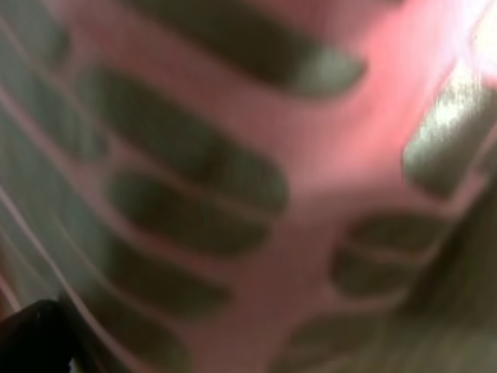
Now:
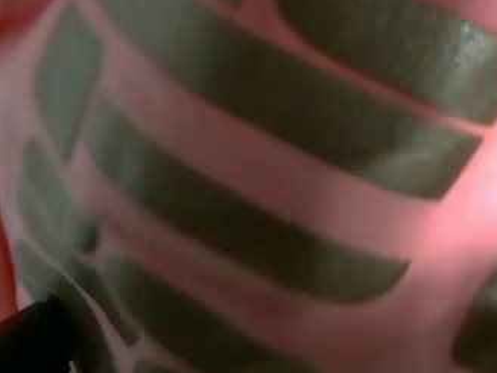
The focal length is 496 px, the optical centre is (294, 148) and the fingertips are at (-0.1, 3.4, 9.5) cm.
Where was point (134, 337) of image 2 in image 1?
[107, 144]
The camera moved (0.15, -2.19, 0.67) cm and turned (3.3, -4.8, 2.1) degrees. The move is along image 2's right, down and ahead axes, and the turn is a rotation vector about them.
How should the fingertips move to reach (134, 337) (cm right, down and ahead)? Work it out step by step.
In image 1: (107, 144)
Lens distortion: small
With the camera's turn undone = (107, 144) rotated by (-3.3, 4.8, -2.1) degrees = (153, 178)
Parallax in y = 178 − 337 = -159 px
Pixels from centre = 178 − 148 = 30 px
Depth = (focal length × move down − pixels from centre × move ahead) ÷ parallax = (496 × (-2.19) − 30 × 0.67) ÷ (-159) = (-1086.24 − 20.1) ÷ (-159) = -1106.34 ÷ (-159) = 7.0 cm
Right of the camera = (x − centre x) × depth ÷ focal length = (134 − 294) × 7.0 ÷ 496 = -2.3 cm
Down from the camera = (y − centre y) × depth ÷ focal length = (337 − 148) × 7.0 ÷ 496 = 2.7 cm
From the fingertips = (right, down, depth) − fingertips = (-2.3, 2.7, 7.0) − (-0.1, 3.4, 9.5) = (-2.2, -0.7, -2.5) cm
Between the fingers? maybe
